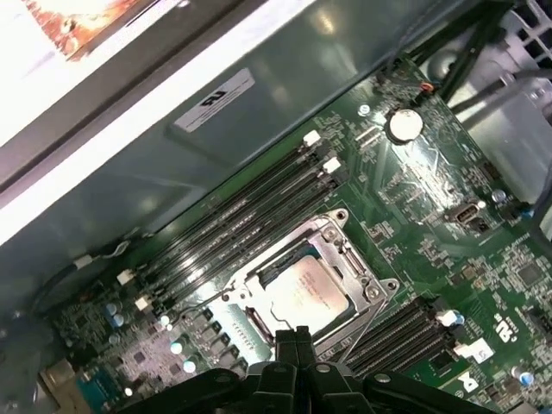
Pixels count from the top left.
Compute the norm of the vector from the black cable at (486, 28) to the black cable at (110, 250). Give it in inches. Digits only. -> 10.9
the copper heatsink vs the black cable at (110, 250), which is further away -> copper heatsink
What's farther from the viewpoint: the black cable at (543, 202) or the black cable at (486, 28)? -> black cable at (486, 28)
